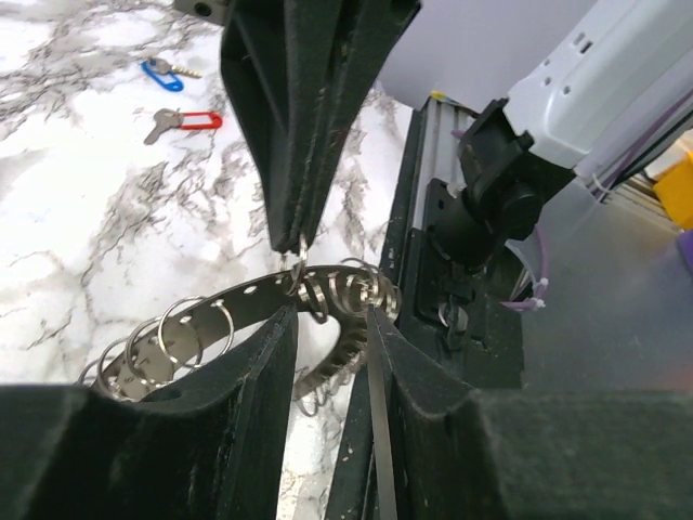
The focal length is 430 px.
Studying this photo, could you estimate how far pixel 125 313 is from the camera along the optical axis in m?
0.275

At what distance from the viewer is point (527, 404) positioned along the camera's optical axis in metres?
0.033

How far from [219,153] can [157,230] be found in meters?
0.110

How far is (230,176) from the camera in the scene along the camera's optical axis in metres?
0.383

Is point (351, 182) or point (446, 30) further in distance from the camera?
point (446, 30)

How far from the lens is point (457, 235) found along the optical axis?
1.301 ft

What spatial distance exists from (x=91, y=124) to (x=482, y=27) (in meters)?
0.485

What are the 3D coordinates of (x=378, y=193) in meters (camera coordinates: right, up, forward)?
(0.031, 0.076, 0.452)

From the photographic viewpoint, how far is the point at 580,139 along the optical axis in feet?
0.986

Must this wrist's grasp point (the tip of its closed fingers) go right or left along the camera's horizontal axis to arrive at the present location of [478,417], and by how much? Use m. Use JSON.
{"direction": "right", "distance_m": 0.017}

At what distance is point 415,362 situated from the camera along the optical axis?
95 millimetres

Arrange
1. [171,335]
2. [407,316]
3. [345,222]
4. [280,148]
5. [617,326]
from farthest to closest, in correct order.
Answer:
[617,326] > [345,222] > [407,316] > [171,335] > [280,148]

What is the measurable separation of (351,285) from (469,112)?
1.856ft

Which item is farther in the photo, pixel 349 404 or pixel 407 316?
pixel 407 316

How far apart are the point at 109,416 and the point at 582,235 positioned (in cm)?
62.2

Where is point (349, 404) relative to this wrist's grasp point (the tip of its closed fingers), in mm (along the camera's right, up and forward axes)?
(6, -80, 152)

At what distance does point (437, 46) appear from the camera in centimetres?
58.3

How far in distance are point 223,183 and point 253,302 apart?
242 millimetres

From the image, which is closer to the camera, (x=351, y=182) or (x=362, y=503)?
(x=362, y=503)

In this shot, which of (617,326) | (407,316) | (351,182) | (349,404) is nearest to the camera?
(349,404)

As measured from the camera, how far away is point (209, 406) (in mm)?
64

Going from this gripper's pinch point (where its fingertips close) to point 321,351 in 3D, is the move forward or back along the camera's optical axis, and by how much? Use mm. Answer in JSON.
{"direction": "forward", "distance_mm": 165}

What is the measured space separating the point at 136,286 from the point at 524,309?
1.162 ft

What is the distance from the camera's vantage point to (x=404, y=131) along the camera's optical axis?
0.548 meters

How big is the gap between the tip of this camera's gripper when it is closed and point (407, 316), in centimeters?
23.0

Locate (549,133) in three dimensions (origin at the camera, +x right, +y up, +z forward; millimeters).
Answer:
(140, 92, 296)

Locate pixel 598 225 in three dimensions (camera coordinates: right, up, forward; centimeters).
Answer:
(35.3, 5.6, 59.7)
